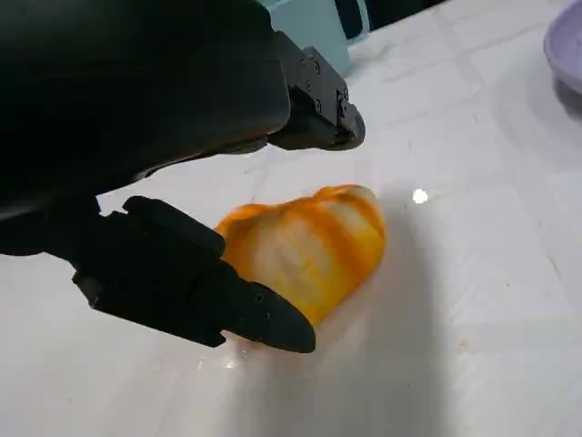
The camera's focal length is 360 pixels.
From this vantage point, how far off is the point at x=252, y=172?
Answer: Relative to the camera, the point at x=252, y=172 sits at a depth of 341 millimeters.
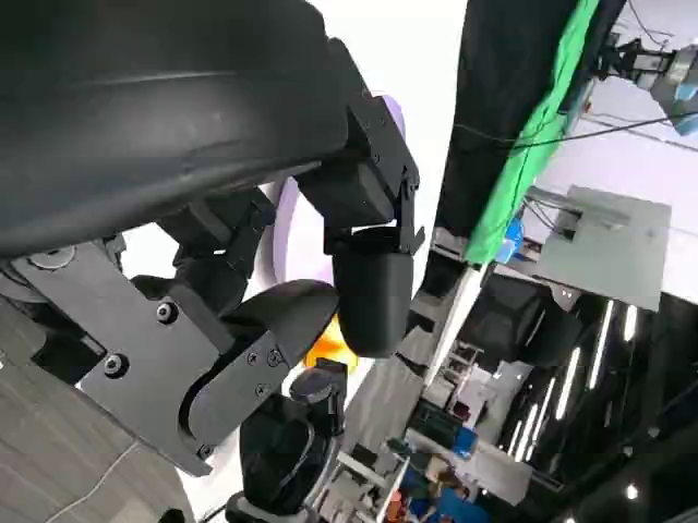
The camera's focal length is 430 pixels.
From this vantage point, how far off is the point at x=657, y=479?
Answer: Relative to the camera, the point at x=657, y=479 sits at a depth of 3569 millimeters.
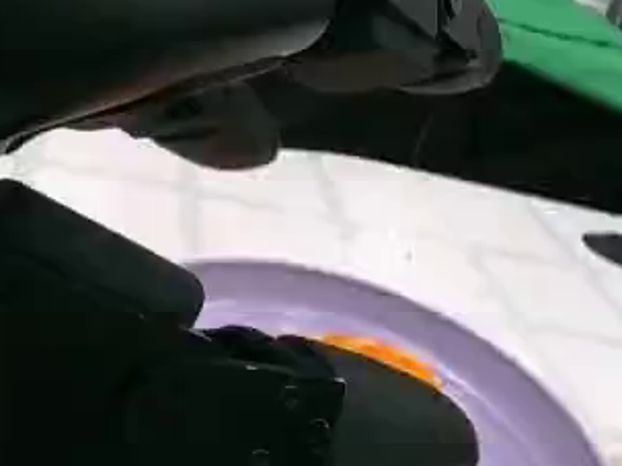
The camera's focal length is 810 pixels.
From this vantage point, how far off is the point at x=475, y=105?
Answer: Relative to the camera, the point at x=475, y=105 sits at a depth of 857 millimeters.
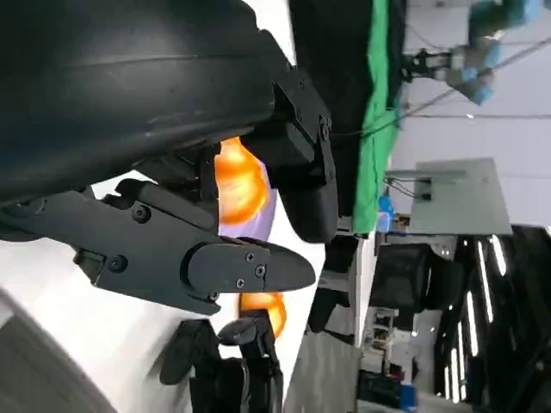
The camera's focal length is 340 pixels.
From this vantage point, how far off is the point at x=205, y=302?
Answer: Relative to the camera, the point at x=205, y=302 sits at a depth of 116 millimeters.
